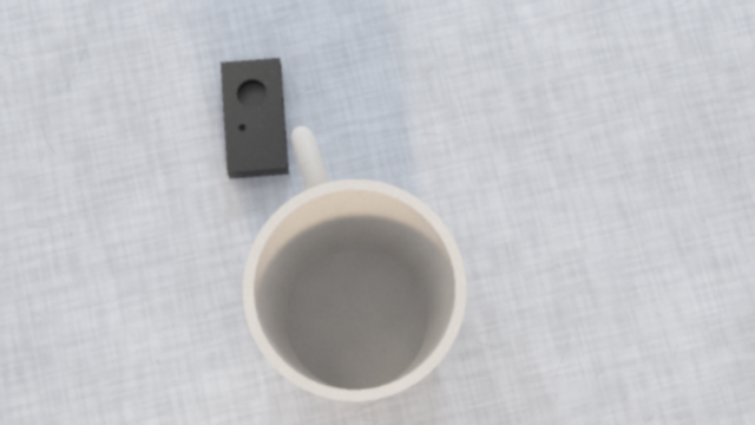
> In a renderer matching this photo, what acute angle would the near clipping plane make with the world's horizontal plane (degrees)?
Roughly 12 degrees.
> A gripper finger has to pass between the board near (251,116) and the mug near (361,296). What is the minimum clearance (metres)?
Roughly 0.02 meters.
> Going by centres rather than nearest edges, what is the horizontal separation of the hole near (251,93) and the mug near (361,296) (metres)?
Roughly 0.13 meters.
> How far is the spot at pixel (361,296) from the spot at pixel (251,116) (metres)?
Roughly 0.11 meters.
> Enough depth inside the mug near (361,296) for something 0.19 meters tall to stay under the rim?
Nope.
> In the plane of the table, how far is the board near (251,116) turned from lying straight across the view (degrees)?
Roughly 85 degrees.
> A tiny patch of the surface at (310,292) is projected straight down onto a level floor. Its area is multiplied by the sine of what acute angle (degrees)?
Roughly 90 degrees.
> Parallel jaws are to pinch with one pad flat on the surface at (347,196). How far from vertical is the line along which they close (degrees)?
Roughly 87 degrees.
